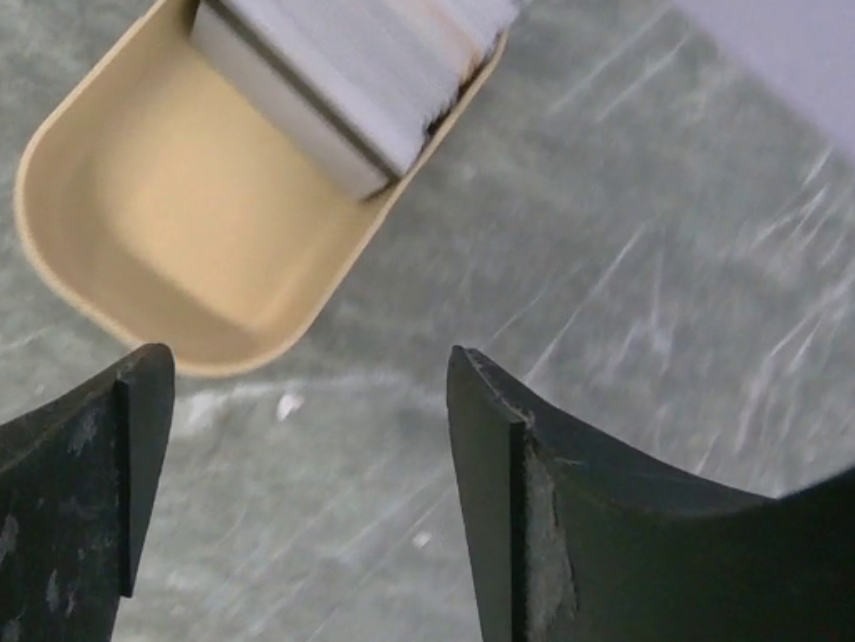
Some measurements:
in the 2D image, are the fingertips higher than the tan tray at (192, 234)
No
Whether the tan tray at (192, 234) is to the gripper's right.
No
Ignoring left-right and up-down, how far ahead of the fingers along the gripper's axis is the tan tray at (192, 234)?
3.9 in
